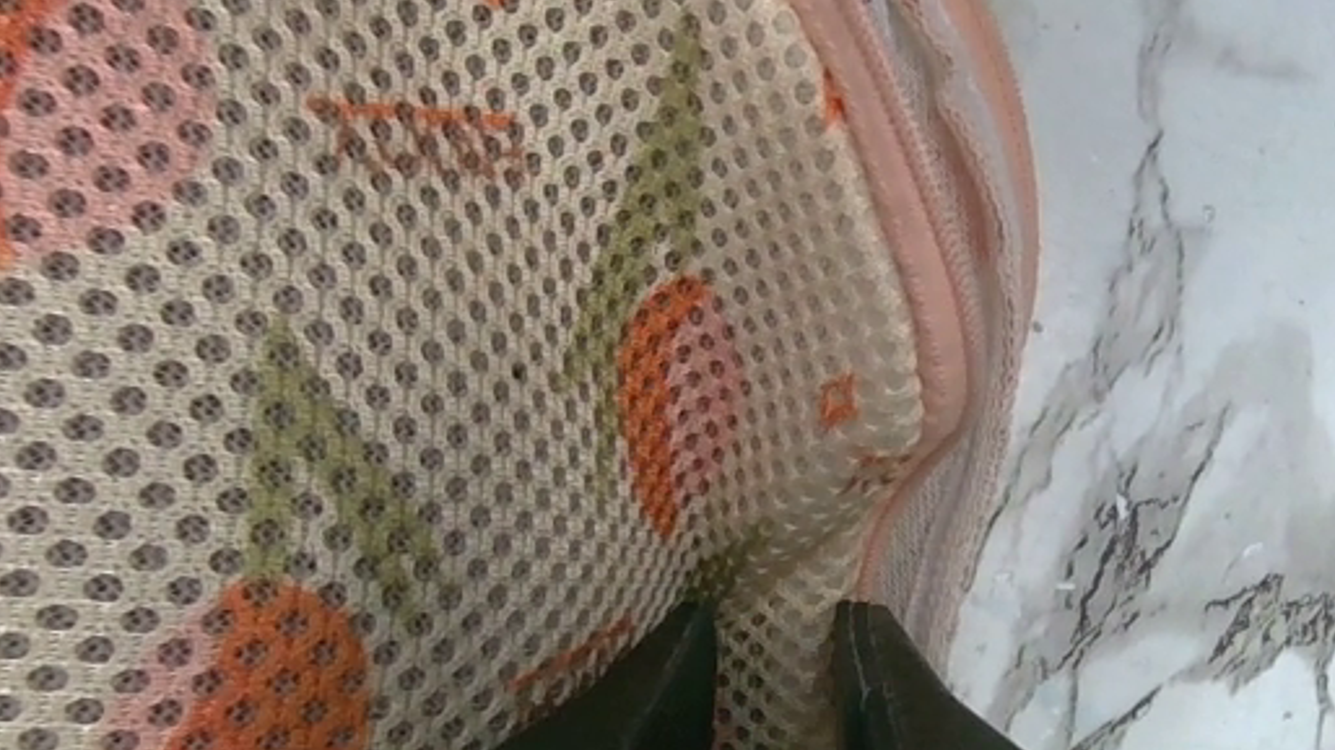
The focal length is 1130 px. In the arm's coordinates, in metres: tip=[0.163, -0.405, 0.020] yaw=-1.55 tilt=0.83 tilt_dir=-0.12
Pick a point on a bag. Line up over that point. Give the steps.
Bag: at (375, 266)
Where the gripper would land: (770, 626)
Gap right in the image ≈ -0.040 m
Gap up in the image ≈ 0.041 m
Image right, in the arm's axes = (cos(yaw), sin(yaw)) = (cos(-1.55), sin(-1.55)) = (0.021, -1.000)
Image up, in the arm's axes = (-sin(yaw), cos(yaw)) = (1.000, 0.021)
Move = gap right × image right + gap up × image up = -0.040 × (0.021, -1.000) + 0.041 × (1.000, 0.021) = (0.040, 0.041) m
Target = tip + move = (0.163, -0.405) + (0.040, 0.041) = (0.203, -0.364) m
Length of the move = √(0.040² + 0.041²) = 0.057 m
Lined up before moving (within 0.02 m)? 0.057 ≥ 0.02, so no
